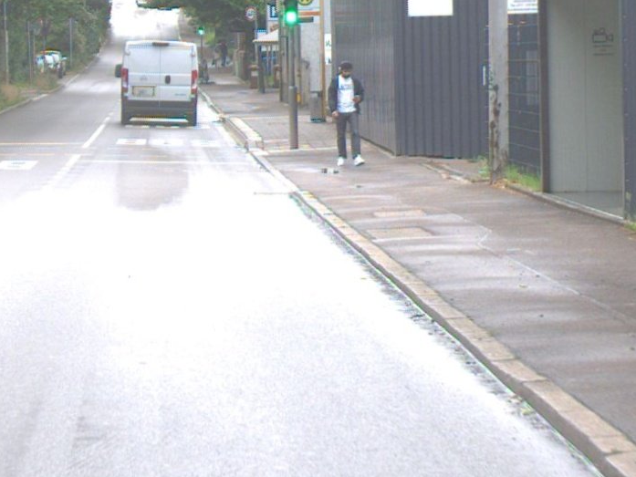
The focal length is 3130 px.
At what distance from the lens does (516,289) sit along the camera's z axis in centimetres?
2108

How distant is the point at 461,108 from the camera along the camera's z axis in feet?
175

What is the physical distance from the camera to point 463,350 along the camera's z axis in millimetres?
17567

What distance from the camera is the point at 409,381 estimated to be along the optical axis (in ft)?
52.1

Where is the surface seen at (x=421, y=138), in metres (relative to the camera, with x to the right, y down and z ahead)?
(1.80, -1.75, 54.81)

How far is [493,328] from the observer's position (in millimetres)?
18699

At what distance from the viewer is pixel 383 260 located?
25854mm

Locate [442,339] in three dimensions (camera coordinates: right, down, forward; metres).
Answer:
(0.72, 0.58, 18.23)

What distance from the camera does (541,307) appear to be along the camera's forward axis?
1946cm

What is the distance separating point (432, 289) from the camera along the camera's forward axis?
22073 mm

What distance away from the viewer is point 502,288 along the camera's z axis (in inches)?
849
